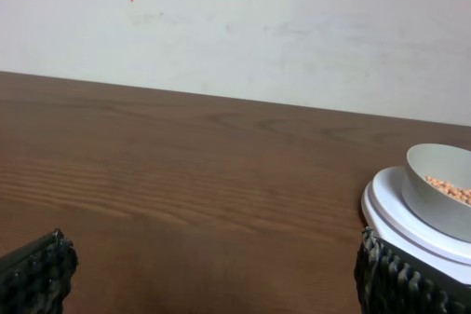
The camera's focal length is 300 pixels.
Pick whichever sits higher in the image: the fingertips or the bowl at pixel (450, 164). the bowl at pixel (450, 164)
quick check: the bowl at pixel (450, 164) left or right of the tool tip right
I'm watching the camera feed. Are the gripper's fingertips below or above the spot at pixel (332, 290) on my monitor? above
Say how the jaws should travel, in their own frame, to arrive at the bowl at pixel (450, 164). right 0.265 metres, down 0.096 metres, forward 0.228 metres
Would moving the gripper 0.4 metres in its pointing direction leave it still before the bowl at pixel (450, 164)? nope
